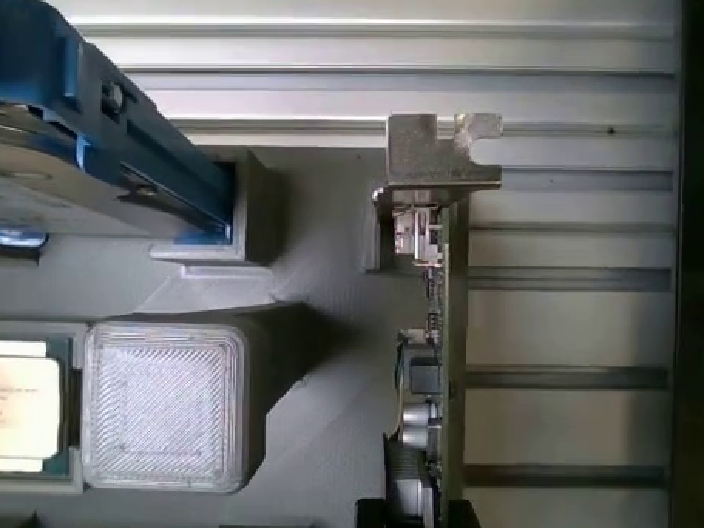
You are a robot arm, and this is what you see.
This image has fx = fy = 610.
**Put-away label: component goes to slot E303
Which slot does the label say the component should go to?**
E303

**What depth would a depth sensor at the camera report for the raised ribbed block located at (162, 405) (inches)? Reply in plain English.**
Close to 3.9 inches.

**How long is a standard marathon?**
A standard marathon is about 42.2 kilometres long.

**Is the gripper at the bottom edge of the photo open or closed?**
Closed, or nearly so

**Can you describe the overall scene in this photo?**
Computer parts are set out on a grey fixture, seen from above. A ribbed, silvery metallic surface runs along the top and right, and dark gripper tips show at the bottom edge.

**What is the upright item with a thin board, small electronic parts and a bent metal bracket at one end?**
A computer expansion card

